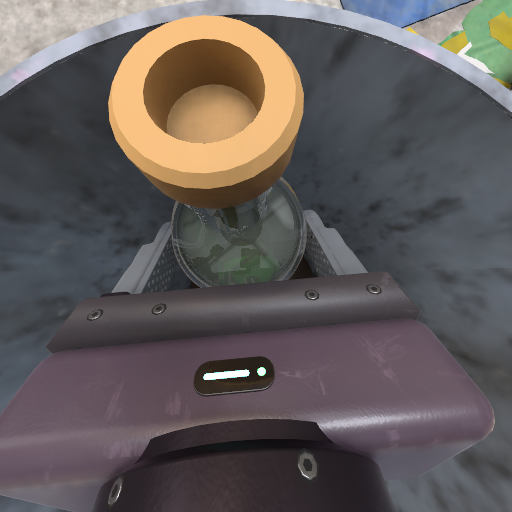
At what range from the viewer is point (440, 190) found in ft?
0.410

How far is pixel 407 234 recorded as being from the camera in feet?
0.547

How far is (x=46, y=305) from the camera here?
0.480 feet

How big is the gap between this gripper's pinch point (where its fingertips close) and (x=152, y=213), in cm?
9.8

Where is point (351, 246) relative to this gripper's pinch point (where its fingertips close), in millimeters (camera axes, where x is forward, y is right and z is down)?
(88, 120, 10)

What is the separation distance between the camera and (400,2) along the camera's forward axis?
0.474 meters

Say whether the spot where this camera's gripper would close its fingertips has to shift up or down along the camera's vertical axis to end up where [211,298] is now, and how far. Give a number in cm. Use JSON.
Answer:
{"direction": "down", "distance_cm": 3.5}

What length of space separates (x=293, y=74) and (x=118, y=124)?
0.035 m

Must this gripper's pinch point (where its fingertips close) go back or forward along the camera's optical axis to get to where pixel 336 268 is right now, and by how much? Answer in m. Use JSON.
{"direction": "back", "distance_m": 0.060}

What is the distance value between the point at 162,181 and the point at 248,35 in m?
0.035

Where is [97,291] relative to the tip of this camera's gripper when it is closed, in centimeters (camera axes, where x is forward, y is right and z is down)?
(2.7, -12.6, 5.2)

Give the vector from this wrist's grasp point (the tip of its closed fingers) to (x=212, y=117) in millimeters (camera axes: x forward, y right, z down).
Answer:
(-110, 1, -12)

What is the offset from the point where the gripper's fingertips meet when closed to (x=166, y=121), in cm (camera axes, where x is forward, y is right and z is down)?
(-11.1, -1.0, -1.1)

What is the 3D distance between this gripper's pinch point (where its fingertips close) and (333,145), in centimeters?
8.4

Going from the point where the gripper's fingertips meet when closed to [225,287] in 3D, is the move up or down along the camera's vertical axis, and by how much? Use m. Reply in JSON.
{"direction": "down", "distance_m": 0.032}

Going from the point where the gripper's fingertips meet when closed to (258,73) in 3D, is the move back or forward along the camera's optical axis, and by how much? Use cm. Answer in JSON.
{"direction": "back", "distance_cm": 11.7}

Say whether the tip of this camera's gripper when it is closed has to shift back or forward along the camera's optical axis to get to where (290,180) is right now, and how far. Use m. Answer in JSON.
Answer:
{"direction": "forward", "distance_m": 0.048}

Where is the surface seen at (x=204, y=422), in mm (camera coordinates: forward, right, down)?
(45, -11, 34)

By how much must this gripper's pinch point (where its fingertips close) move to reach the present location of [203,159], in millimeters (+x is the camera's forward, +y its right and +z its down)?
(-122, 2, 3)

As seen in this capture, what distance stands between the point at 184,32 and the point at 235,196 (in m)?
0.035
